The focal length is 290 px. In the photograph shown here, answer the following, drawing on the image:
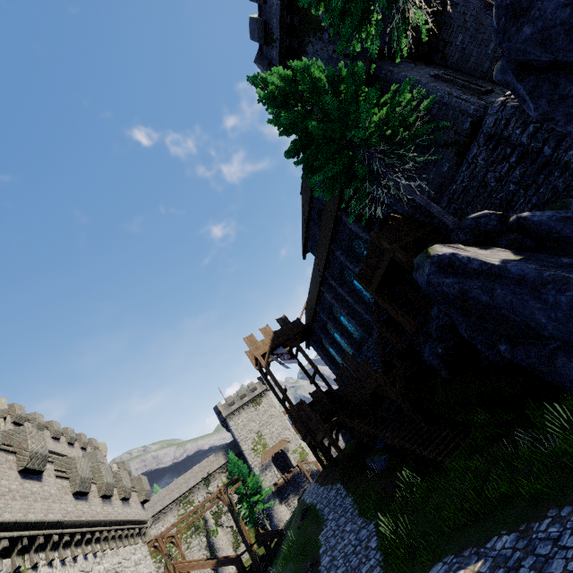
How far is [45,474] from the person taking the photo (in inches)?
523

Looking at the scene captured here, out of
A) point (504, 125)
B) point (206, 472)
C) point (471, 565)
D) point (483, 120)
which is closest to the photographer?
point (471, 565)

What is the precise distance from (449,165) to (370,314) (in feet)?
37.8

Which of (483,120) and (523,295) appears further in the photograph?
(483,120)

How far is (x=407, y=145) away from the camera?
11.2 meters

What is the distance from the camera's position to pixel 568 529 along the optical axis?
206 inches

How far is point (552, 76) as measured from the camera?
283 inches

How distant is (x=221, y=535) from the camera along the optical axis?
46438 millimetres

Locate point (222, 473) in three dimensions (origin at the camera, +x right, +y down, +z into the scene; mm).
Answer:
(-11696, 34105, 52344)

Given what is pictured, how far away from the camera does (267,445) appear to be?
2082 inches

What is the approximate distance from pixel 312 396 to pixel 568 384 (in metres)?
19.8

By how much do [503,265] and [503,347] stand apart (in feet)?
9.51

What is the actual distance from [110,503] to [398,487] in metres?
17.3

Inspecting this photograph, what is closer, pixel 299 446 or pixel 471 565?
pixel 471 565

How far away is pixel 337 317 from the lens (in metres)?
26.0

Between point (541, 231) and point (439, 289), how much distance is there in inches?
117

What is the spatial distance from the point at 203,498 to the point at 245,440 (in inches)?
445

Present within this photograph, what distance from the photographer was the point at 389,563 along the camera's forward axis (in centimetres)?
908

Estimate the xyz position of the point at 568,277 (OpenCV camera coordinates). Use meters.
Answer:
(6.33, -0.19, 6.44)

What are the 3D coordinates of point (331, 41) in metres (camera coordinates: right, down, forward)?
(2.81, -15.24, 17.83)

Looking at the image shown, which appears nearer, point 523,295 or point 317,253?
point 523,295

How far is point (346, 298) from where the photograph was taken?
2239 centimetres

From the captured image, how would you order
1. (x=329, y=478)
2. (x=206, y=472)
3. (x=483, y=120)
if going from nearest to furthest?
(x=483, y=120), (x=329, y=478), (x=206, y=472)
